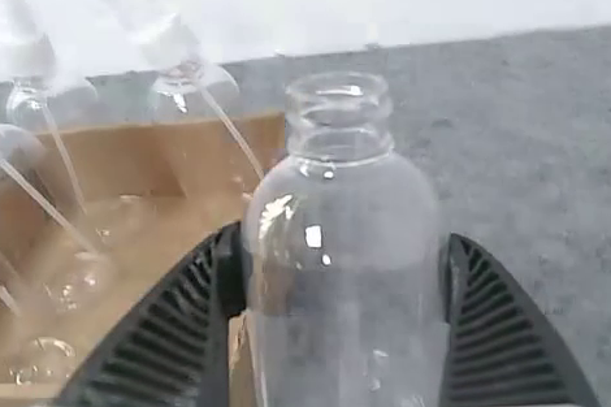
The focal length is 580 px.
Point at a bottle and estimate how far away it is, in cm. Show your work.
Position in the image: (345, 243)
Edge pixels: (247, 256), (440, 256)
Apparent size = 440 - 247 = 193 px
True size ≈ 4.2 cm
Depth = focal length × true size / apparent size = 580 × 4.2 / 193 = 12.6 cm
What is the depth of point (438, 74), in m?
0.390
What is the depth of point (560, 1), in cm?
41.3
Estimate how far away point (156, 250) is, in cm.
30.9
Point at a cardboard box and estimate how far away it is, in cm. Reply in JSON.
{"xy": [186, 169], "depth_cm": 33.6}
